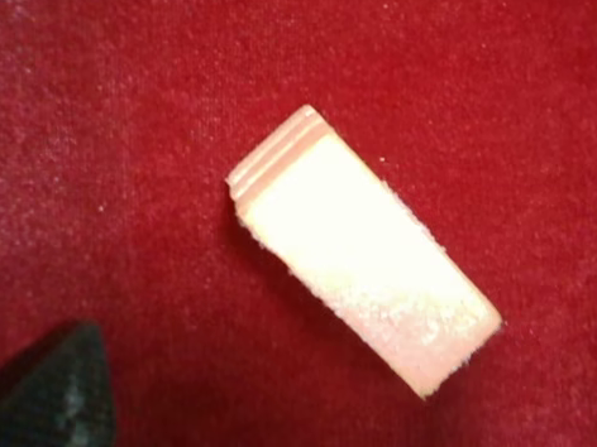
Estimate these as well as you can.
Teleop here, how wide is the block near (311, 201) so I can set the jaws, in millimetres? 27 mm
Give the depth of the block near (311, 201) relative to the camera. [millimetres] 158 mm
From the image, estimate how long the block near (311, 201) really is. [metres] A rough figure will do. 0.07 m
